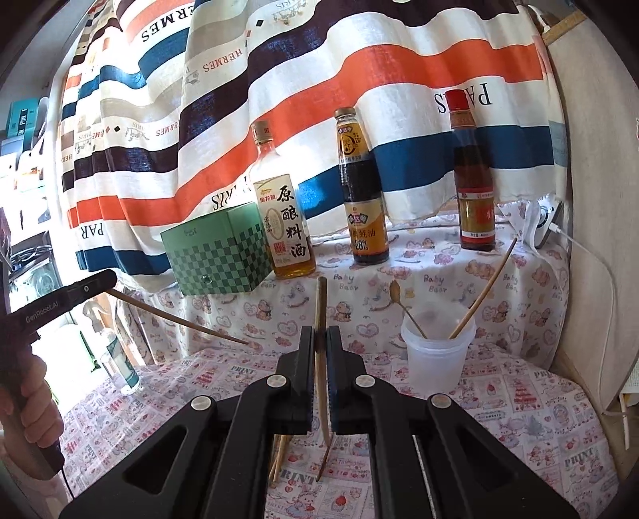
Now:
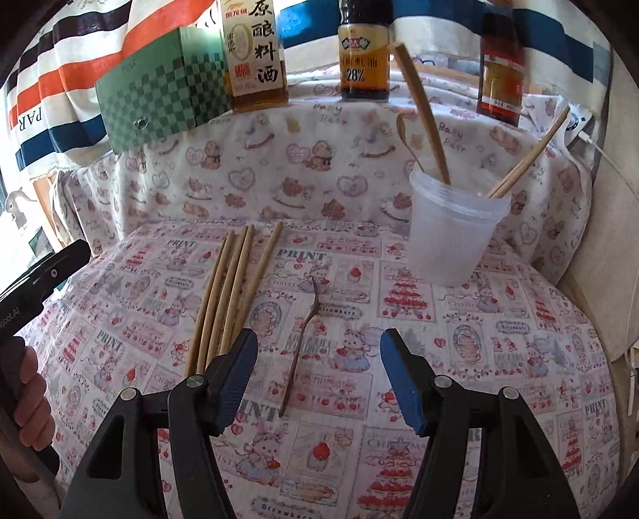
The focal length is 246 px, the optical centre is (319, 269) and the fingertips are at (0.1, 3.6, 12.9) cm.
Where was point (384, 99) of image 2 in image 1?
[385, 259]
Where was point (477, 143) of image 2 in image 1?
[456, 281]
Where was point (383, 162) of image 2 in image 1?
[387, 312]
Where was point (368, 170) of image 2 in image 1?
[377, 319]
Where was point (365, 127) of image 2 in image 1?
[371, 289]
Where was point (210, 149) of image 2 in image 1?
[262, 306]
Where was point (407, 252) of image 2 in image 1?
[408, 375]
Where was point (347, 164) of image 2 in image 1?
[361, 316]
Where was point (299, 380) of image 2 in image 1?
[329, 461]
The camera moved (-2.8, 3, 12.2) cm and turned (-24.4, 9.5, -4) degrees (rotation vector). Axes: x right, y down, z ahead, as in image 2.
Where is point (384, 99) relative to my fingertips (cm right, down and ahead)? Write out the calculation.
Same point in image 1: (385, 259)
Lens distortion: too large to triangulate
Depth by eye ≈ 23.0 cm
Right of the camera ≈ 7.6 cm
Down from the camera ≈ -19.9 cm
From the fingertips = (right, down, depth) - fingertips = (7.6, -19.9, 23.0) - (0.1, 3.6, 12.9) = (7.5, -23.5, 10.1) cm
Would closing now pinch that exact spot? no
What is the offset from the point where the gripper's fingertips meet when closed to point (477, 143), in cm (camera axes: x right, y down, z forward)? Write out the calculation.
Same point in image 1: (456, 281)
Lens distortion: too large to triangulate
Depth by eye ≈ 20.3 cm
Right of the camera ≈ 17.4 cm
Down from the camera ≈ -13.9 cm
From the fingertips = (right, down, depth) - fingertips = (17.4, -13.9, 20.3) - (0.1, 3.6, 12.9) = (17.3, -17.5, 7.4) cm
Would closing now pinch that exact spot? no
